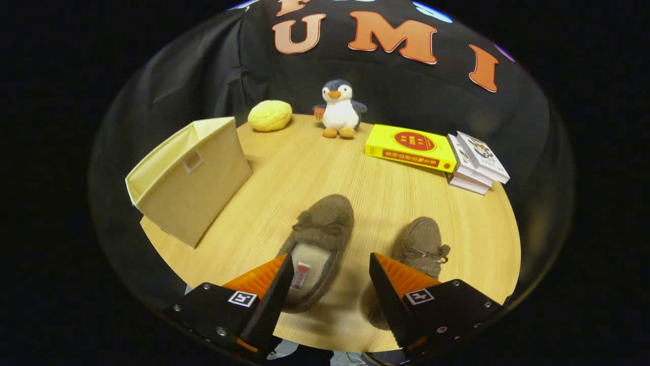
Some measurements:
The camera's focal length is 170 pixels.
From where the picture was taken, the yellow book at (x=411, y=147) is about 404mm away.
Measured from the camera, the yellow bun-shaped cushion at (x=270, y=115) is 501mm away.
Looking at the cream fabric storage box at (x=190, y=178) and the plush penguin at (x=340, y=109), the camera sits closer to the cream fabric storage box.
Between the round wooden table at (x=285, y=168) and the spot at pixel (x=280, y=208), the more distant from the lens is the round wooden table at (x=285, y=168).
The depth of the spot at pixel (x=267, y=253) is 255mm.
